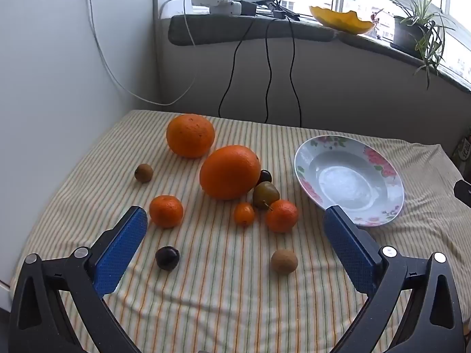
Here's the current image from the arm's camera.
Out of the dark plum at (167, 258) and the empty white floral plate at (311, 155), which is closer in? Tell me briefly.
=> The dark plum is closest.
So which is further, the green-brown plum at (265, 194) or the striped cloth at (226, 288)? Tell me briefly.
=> The green-brown plum is more distant.
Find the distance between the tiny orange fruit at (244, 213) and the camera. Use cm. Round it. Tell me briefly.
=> Somewhere near 23 cm.
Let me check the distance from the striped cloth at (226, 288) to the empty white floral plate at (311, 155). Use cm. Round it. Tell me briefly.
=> Close to 22 cm.
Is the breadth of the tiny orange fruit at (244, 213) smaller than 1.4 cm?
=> no
